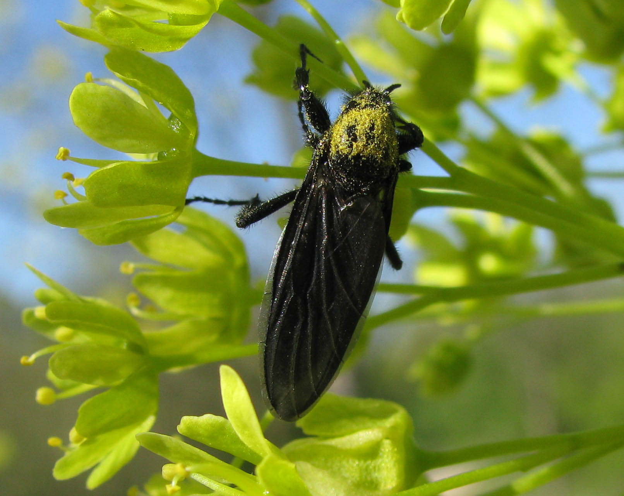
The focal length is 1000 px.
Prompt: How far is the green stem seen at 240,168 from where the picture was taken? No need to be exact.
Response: 0.03 metres.

